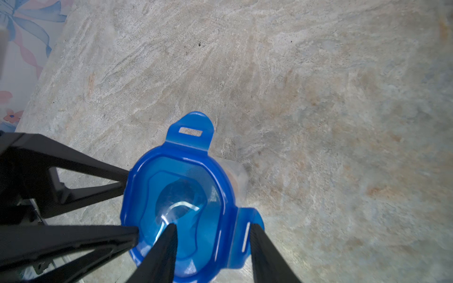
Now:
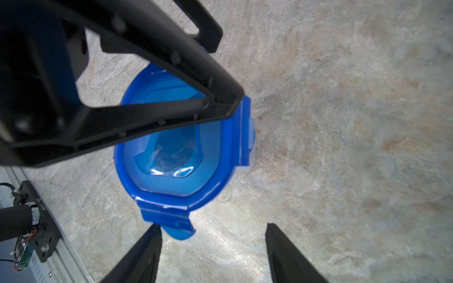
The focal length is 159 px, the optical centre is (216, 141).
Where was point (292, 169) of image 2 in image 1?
[286, 204]
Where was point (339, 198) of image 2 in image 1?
[327, 234]
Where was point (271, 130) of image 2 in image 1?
[269, 166]
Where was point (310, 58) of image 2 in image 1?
[307, 101]
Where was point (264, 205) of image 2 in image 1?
hidden
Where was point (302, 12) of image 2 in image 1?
[302, 55]
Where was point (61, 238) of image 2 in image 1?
hidden
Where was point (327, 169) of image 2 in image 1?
[317, 208]
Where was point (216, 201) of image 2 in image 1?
hidden
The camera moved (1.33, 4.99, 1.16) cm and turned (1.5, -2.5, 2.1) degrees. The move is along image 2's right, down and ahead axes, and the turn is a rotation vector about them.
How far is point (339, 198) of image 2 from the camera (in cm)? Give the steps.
Same point in image 1: (327, 234)
Lens distortion: small, but non-square pixels can throw off triangulation
Depth ≈ 17.8 cm
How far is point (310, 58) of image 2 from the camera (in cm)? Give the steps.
Same point in image 1: (307, 101)
Lens distortion: small, but non-square pixels can throw off triangulation
Depth ≈ 20.6 cm
